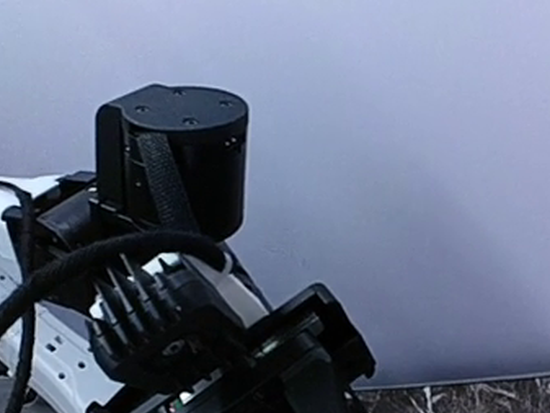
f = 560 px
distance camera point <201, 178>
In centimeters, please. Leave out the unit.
23.4
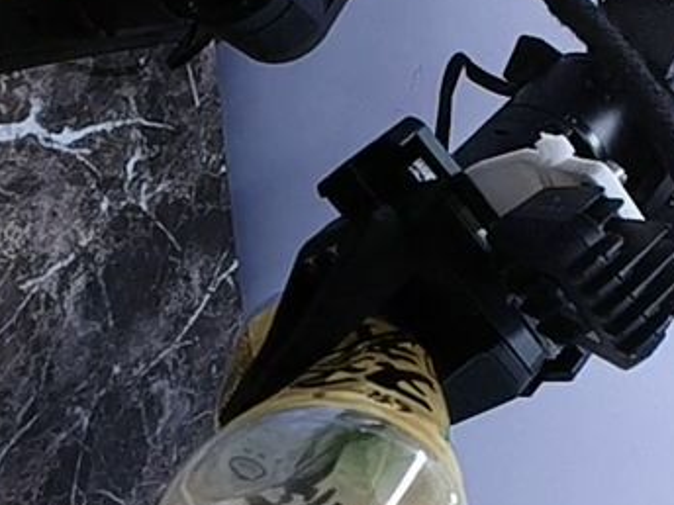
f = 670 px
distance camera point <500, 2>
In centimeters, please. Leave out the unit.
48.0
